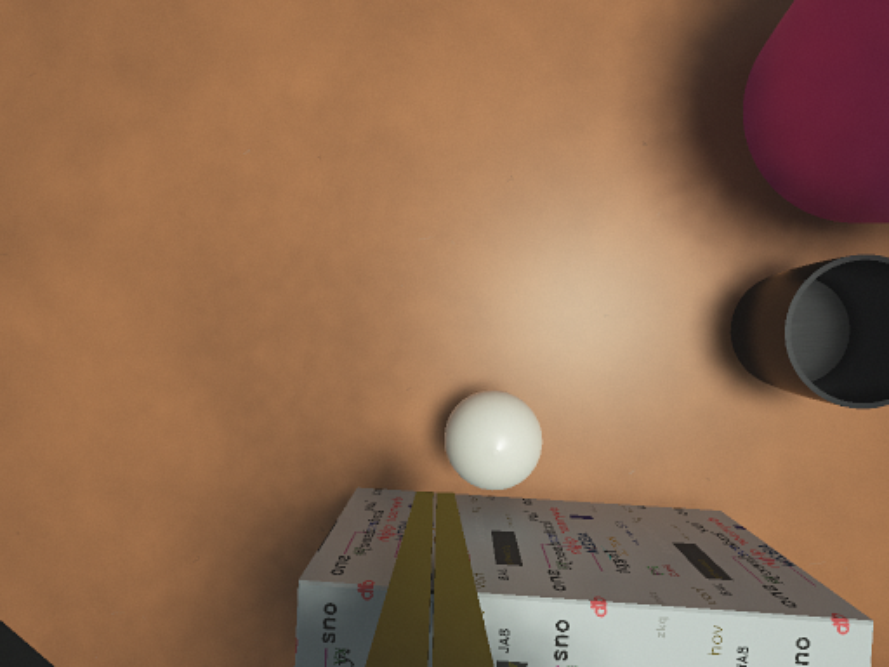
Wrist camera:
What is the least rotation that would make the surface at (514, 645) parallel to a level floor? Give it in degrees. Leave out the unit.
0

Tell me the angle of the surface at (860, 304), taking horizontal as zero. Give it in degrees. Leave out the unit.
84

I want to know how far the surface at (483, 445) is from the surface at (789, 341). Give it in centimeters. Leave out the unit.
11.6

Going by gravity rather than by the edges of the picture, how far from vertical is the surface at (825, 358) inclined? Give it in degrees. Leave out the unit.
89

